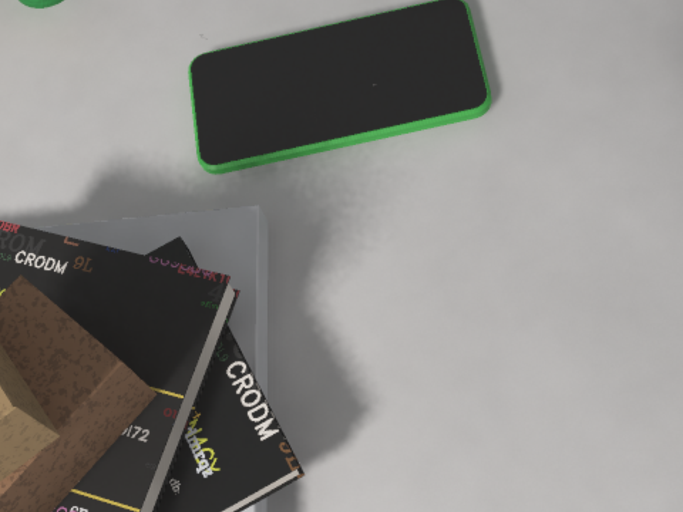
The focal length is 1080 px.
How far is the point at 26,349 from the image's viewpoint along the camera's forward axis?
434mm

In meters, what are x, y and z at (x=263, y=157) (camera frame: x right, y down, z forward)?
(-0.040, -0.051, 0.558)

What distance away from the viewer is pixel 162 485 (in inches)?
18.21

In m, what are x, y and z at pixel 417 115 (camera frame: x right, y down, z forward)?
(0.039, -0.071, 0.551)

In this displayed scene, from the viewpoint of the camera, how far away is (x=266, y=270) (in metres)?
0.535

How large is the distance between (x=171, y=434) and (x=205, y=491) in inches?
1.11

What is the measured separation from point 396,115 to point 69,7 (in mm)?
214

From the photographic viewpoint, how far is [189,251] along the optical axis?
526 mm

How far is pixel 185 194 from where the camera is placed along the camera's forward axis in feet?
1.854

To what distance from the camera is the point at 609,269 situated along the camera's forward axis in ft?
1.666

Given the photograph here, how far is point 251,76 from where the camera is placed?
1.901 feet

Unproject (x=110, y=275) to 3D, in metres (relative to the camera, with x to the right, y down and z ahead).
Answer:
(-0.105, 0.009, 0.491)

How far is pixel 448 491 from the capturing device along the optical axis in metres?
0.477

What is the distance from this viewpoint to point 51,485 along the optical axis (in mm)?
436
